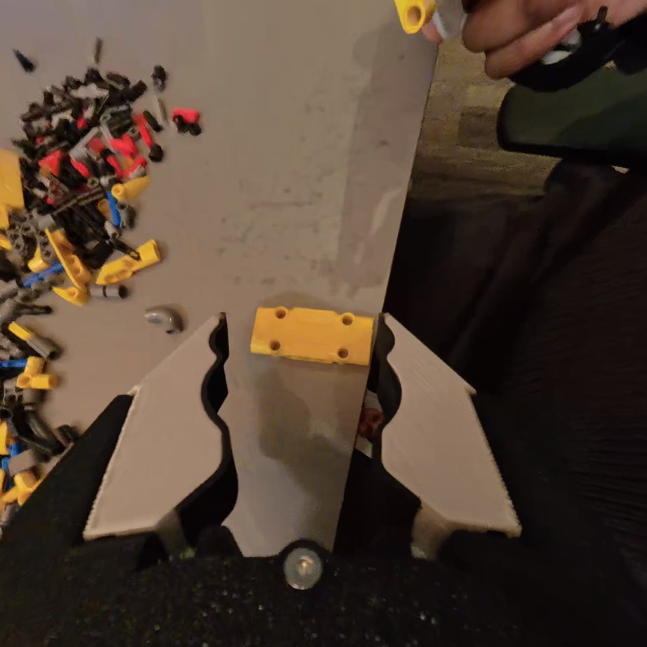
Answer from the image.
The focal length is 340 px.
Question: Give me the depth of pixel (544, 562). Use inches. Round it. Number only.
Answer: 2

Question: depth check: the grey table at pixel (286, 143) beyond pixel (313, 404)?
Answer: Yes

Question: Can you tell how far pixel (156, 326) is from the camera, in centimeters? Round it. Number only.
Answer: 17

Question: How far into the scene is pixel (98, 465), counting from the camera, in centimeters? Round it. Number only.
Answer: 7

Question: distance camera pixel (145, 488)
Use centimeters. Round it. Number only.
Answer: 6

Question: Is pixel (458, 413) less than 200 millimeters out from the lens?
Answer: Yes

